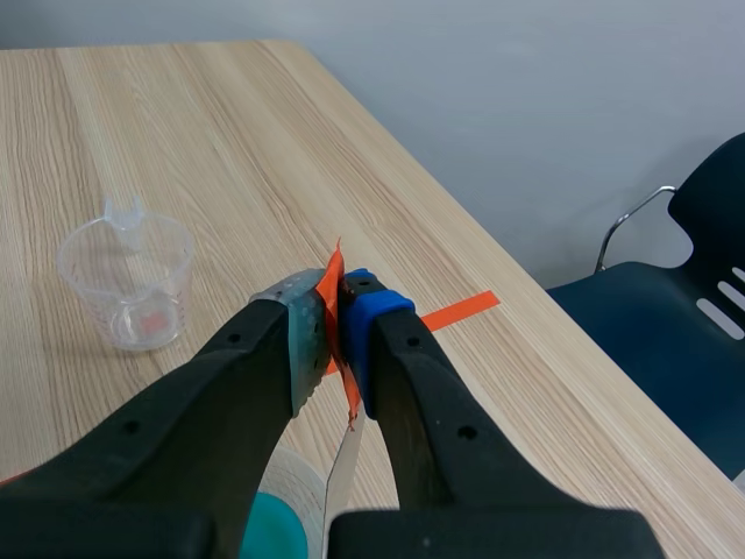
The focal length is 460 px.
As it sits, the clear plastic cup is 8.5 centimeters tall.
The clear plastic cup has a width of 11.0 centimeters.
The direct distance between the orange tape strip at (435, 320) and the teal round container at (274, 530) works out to 24.7 centimeters.
